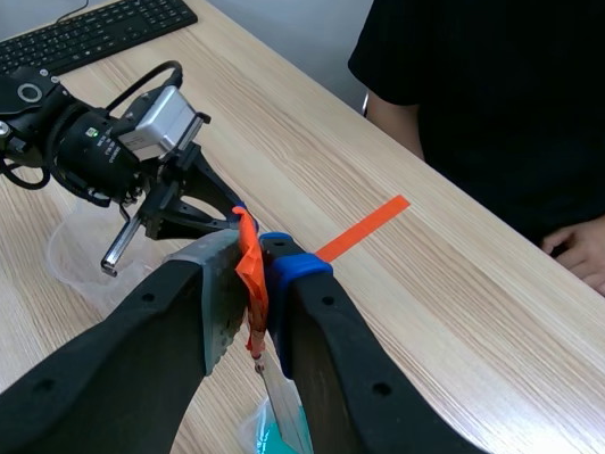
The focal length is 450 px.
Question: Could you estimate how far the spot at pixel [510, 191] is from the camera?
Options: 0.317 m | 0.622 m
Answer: 0.622 m

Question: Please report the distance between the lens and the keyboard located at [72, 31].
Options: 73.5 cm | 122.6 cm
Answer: 73.5 cm

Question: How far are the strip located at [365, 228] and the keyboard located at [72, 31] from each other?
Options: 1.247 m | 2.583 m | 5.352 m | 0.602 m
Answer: 0.602 m

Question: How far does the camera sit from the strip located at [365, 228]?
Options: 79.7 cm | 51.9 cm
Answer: 51.9 cm

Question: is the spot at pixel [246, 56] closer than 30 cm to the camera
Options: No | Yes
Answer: No

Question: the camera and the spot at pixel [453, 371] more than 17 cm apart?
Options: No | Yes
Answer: Yes

